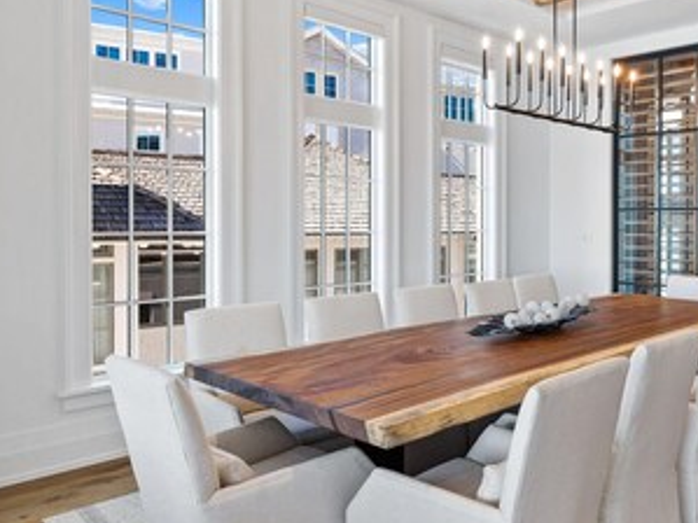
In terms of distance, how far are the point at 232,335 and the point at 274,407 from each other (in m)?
1.00

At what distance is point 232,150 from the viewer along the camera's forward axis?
421 centimetres

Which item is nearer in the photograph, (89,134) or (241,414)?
(241,414)

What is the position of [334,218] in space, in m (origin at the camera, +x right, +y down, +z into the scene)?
(-0.06, -0.31, 4.84)

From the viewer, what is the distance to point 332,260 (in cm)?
483

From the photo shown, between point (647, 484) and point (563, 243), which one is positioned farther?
point (563, 243)

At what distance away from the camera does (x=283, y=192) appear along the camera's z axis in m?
4.43

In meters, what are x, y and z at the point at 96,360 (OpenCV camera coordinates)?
(-1.28, 0.52, 3.97)

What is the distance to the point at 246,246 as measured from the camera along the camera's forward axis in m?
4.32

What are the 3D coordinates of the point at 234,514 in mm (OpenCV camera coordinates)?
(-276, 661, 1871)

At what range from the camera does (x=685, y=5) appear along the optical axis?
4505mm

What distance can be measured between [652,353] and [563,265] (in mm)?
4510

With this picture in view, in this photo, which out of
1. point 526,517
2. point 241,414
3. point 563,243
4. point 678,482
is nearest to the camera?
point 526,517

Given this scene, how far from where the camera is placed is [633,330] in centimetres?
291

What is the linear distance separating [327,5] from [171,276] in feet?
6.77

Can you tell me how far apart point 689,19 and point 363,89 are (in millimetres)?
2679

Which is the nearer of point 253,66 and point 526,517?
point 526,517

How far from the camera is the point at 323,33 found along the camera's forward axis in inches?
186

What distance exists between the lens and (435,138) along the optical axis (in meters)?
5.25

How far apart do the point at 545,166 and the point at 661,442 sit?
454 centimetres

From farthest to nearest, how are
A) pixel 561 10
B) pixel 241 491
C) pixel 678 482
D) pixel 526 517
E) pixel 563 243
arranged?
pixel 563 243, pixel 561 10, pixel 678 482, pixel 241 491, pixel 526 517

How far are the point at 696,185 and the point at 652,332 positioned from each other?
112 inches

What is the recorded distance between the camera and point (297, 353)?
9.01 ft
